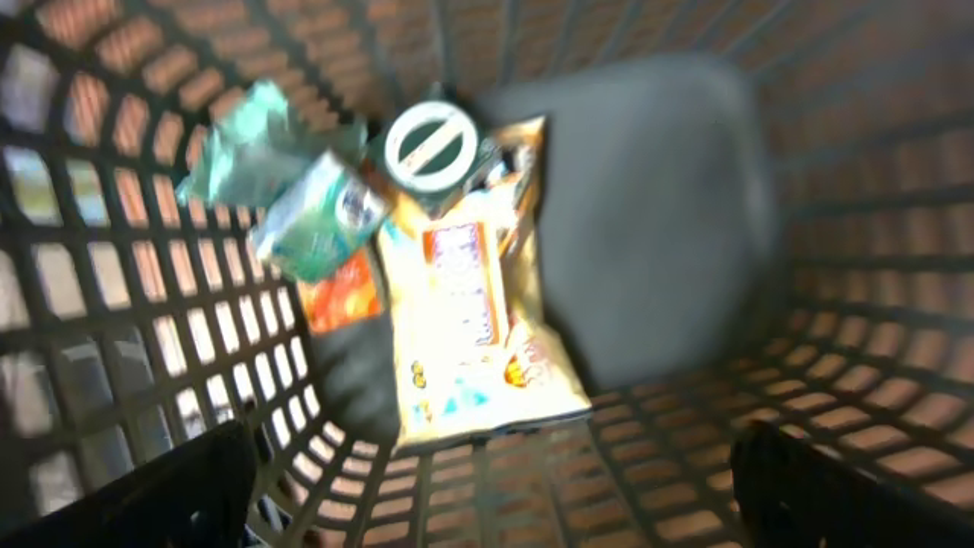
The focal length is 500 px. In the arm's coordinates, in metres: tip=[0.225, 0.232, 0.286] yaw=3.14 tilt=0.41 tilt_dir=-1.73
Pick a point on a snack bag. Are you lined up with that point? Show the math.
Snack bag: at (464, 311)
Spot straight below the gripper: (466, 309)
Offset right in the image ~ -0.001 m
Offset up in the image ~ -0.001 m
Image right, in the arm's axes = (cos(yaw), sin(yaw)) = (cos(3.14), sin(3.14)) = (-1.000, 0.002)
Image up, in the arm's axes = (-sin(yaw), cos(yaw)) = (-0.002, -1.000)
Move = offset right * image right + offset up * image up = -0.001 * (-1.000, 0.002) + (-0.001) * (-0.002, -1.000) = (0.001, 0.001) m
New position = tip + move = (0.225, 0.232) + (0.001, 0.001) = (0.226, 0.233) m
Length of the move = sqrt(0.001**2 + 0.001**2) = 0.001 m
Lined up (within 0.02 m)? 0.001 < 0.02, so yes
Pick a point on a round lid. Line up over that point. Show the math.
Round lid: at (429, 145)
Spot straight below the gripper: (466, 309)
Offset right in the image ~ -0.024 m
Offset up in the image ~ 0.105 m
Image right, in the arm's axes = (cos(yaw), sin(yaw)) = (cos(3.14), sin(3.14)) = (-1.000, 0.002)
Image up, in the arm's axes = (-sin(yaw), cos(yaw)) = (-0.002, -1.000)
Move = offset right * image right + offset up * image up = -0.024 * (-1.000, 0.002) + 0.105 * (-0.002, -1.000) = (0.024, -0.105) m
New position = tip + move = (0.225, 0.232) + (0.024, -0.105) = (0.249, 0.127) m
Length of the move = sqrt(0.024**2 + (-0.105)**2) = 0.108 m
Lined up before moving (within 0.02 m)? 0.108 >= 0.02, so no
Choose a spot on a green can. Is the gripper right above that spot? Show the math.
Green can: at (312, 221)
Spot straight below the gripper: (466, 309)
Offset right in the image ~ -0.089 m
Offset up in the image ~ 0.054 m
Image right, in the arm's axes = (cos(yaw), sin(yaw)) = (cos(3.14), sin(3.14)) = (-1.000, 0.002)
Image up, in the arm's axes = (-sin(yaw), cos(yaw)) = (-0.002, -1.000)
Move = offset right * image right + offset up * image up = -0.089 * (-1.000, 0.002) + 0.054 * (-0.002, -1.000) = (0.089, -0.054) m
New position = tip + move = (0.225, 0.232) + (0.089, -0.054) = (0.314, 0.178) m
Length of the move = sqrt(0.089**2 + (-0.054)**2) = 0.104 m
Lined up (within 0.02 m)? 0.104 >= 0.02, so no
